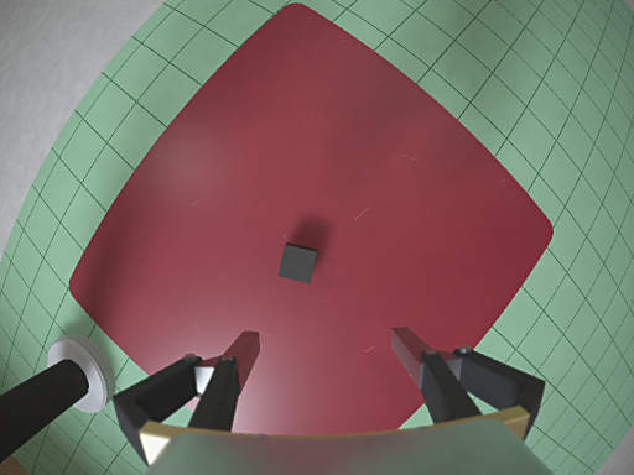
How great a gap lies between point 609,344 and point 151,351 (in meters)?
0.542

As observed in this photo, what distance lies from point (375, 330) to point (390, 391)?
0.214ft

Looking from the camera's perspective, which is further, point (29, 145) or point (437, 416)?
point (29, 145)

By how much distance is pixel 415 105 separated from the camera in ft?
0.851

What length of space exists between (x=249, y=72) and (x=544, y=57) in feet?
1.070

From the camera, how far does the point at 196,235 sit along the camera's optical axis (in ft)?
0.861

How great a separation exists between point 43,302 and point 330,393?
0.331 metres

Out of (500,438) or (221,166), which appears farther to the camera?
(221,166)

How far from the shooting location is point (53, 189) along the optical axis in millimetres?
260

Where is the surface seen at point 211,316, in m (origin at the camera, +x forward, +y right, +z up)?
(0.265, -0.093, -0.069)

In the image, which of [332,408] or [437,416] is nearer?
[437,416]

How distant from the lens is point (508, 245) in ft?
0.871

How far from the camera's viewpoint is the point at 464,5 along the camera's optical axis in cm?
25.7

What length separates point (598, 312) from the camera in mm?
272

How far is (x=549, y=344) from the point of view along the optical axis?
0.272 meters

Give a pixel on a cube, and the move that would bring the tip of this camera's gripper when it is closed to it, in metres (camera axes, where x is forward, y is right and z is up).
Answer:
[297, 262], offset (0.082, -0.019, 0.034)

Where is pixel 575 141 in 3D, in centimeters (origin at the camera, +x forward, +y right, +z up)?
(26.4, 28.8, 10.7)

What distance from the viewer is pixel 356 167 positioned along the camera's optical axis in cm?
26.1
